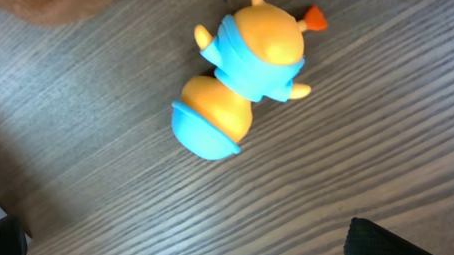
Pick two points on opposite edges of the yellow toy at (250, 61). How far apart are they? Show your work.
True size ≈ 10.0 cm
Edges: (182, 143), (290, 15)
Size in pixels = √((290 - 182)² + (143 - 15)²) = 167 px
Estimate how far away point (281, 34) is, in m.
0.18
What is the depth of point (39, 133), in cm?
27.1
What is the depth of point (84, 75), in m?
0.25
